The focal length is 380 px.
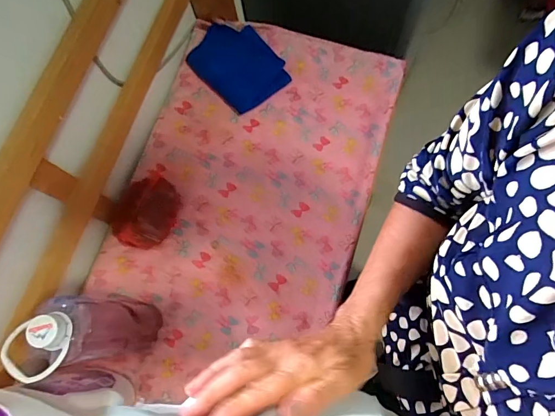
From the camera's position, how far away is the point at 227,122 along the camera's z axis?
33.27 inches

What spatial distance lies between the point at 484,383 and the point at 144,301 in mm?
630

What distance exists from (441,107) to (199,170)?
1.19 metres

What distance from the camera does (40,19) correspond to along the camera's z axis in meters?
0.58

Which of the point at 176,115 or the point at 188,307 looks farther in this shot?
the point at 176,115

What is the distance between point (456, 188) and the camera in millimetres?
343

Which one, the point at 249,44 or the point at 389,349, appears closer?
the point at 389,349

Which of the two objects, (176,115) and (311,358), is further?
(176,115)

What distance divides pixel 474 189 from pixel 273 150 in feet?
1.78

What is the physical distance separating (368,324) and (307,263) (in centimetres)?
42.4

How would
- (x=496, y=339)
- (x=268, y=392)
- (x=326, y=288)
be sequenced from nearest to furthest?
(x=496, y=339), (x=268, y=392), (x=326, y=288)

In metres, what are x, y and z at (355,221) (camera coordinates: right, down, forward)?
(0.155, 0.027, 0.752)

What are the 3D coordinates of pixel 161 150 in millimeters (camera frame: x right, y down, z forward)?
(-246, -121, 834)

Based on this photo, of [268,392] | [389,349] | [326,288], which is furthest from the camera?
[326,288]

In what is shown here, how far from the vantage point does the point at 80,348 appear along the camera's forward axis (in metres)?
0.50

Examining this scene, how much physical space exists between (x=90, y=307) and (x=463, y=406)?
1.555 feet

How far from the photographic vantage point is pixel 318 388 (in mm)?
272

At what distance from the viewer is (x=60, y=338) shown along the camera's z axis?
0.48 m

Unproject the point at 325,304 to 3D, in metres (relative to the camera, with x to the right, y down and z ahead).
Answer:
(0.091, 0.183, 0.714)

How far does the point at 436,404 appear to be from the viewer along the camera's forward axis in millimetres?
384

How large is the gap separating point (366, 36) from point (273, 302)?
0.77m

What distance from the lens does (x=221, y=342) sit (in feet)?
2.26

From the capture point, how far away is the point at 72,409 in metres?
0.57
